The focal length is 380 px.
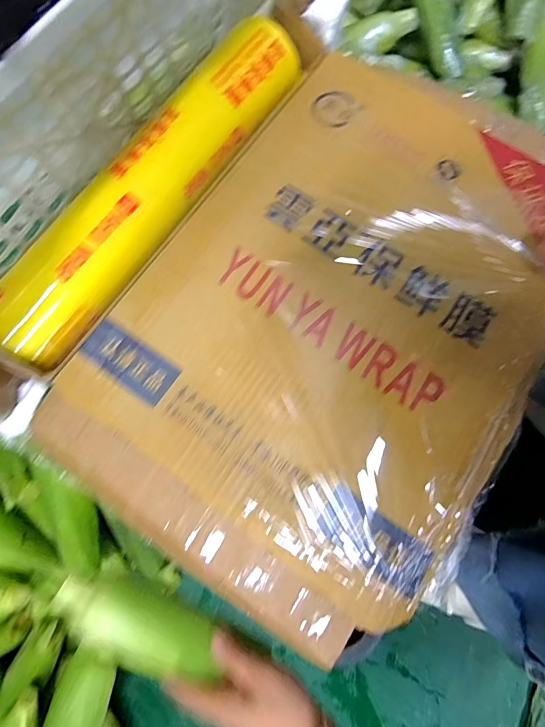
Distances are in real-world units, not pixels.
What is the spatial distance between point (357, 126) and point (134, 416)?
332mm

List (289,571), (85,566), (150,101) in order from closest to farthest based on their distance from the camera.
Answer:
(289,571)
(150,101)
(85,566)

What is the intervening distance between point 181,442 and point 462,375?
0.231 metres

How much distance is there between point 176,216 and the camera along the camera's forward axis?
14.52 inches

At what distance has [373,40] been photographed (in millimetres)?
563

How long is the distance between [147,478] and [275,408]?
109 millimetres

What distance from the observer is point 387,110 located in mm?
346

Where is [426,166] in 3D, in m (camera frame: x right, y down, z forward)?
(0.149, -0.191, 0.335)

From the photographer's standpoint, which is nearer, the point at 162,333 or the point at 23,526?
the point at 162,333

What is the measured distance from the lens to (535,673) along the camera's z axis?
0.341m

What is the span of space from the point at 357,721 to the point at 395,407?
466 mm

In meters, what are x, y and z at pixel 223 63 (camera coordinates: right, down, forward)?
(-0.049, -0.310, 0.359)

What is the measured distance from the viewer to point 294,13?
35.1 centimetres

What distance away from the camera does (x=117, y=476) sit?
311mm

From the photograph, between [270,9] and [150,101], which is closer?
[270,9]

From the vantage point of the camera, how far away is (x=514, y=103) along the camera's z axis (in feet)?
1.771

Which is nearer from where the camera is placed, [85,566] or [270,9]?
[270,9]

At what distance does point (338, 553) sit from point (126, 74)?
0.491m

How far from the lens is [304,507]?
11.69 inches

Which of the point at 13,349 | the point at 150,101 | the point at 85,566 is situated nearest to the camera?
the point at 13,349

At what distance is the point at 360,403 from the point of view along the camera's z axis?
310 millimetres

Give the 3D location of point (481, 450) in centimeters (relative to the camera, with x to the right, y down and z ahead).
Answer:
(16.5, 6.5, 29.7)

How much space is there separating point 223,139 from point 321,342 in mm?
241
